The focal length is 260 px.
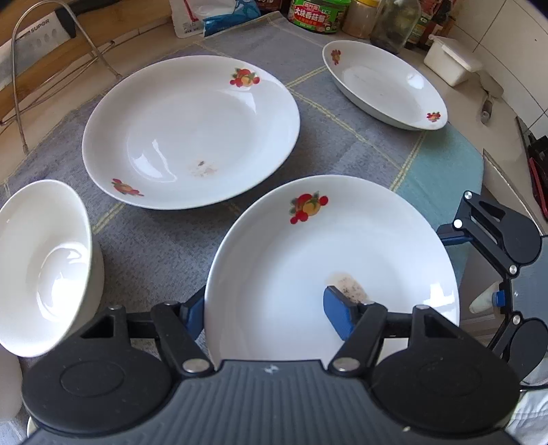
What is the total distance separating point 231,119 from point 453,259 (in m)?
0.249

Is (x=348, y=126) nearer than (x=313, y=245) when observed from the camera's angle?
No

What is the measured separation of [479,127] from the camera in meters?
0.329

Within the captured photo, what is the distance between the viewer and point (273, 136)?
0.195 meters

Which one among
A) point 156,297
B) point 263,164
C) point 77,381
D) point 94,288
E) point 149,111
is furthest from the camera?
point 149,111

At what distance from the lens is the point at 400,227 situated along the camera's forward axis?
169 mm

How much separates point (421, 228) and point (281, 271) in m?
0.107

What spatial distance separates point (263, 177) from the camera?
0.513 feet

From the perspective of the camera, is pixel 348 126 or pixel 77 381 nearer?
pixel 77 381

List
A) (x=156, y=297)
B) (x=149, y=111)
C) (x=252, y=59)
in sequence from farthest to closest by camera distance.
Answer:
(x=252, y=59) > (x=149, y=111) > (x=156, y=297)

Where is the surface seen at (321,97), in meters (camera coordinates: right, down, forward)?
(0.057, -0.148, 0.254)

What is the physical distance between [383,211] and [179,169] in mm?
156

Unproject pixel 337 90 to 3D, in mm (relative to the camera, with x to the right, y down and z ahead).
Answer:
(80, -167, 266)

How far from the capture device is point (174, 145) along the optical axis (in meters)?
0.194

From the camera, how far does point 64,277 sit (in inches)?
5.52

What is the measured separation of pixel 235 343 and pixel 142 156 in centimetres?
15.9

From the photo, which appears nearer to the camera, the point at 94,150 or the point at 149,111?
the point at 94,150

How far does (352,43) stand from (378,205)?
271 millimetres

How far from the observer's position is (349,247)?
6.70 inches

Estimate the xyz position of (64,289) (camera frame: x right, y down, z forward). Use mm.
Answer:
(-150, 44, 137)

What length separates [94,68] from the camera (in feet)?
0.767

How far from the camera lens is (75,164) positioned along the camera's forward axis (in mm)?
177

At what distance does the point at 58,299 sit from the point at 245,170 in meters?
0.175
